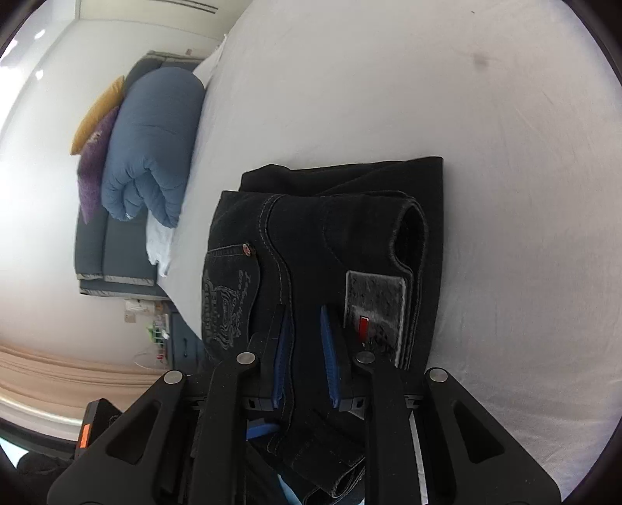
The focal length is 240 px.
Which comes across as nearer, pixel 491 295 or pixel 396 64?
pixel 491 295

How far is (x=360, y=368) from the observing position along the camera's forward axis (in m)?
0.074

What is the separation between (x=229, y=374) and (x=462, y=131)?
15.6cm

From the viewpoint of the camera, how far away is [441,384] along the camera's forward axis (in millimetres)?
62

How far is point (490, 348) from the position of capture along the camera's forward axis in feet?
0.272

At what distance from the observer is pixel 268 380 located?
6.9cm

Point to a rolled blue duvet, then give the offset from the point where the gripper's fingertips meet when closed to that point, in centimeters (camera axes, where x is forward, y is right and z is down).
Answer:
(152,148), offset (51.9, -53.8, -42.3)

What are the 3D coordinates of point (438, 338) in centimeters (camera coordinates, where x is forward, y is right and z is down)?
(10.6, 6.8, 4.1)

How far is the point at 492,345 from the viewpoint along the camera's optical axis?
3.24 inches

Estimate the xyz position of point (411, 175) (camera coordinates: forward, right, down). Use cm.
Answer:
(11.5, 5.7, -4.4)

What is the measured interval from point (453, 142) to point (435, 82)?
1.95 inches

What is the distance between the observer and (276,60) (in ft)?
0.999

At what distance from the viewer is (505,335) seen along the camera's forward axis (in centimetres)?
7.8

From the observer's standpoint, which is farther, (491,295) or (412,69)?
(412,69)

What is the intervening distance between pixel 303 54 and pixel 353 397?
1.183 feet

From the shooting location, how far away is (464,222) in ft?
0.328

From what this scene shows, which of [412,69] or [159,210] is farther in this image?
[159,210]

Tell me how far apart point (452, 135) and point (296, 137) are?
16.4cm
